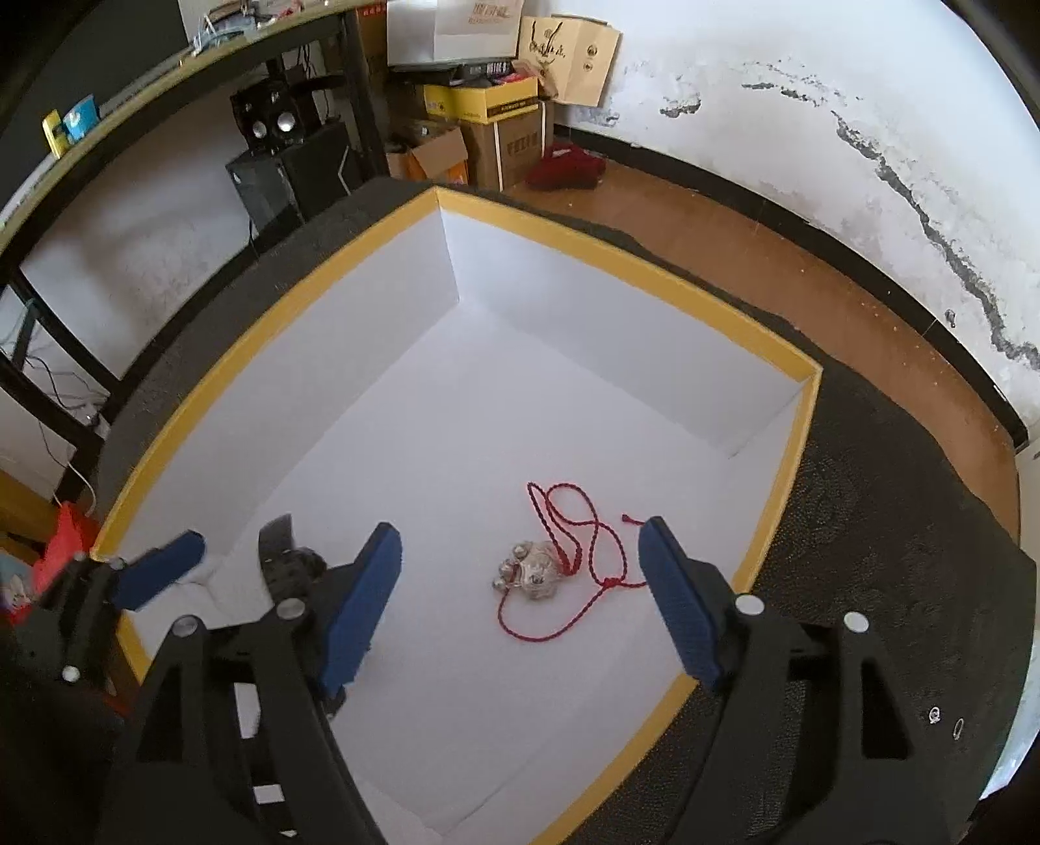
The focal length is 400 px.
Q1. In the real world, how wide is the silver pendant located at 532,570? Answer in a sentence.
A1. The real-world width of the silver pendant located at 532,570 is close to 34 mm.

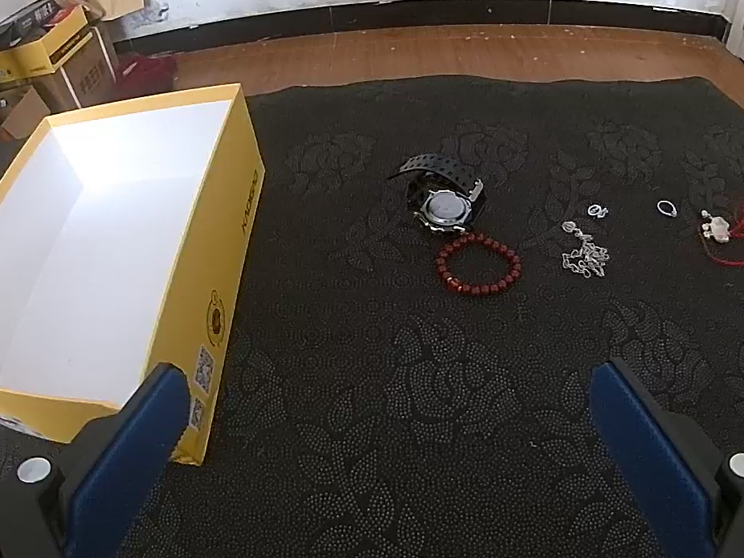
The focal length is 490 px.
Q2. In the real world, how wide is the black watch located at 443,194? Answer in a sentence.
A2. The real-world width of the black watch located at 443,194 is close to 73 mm.

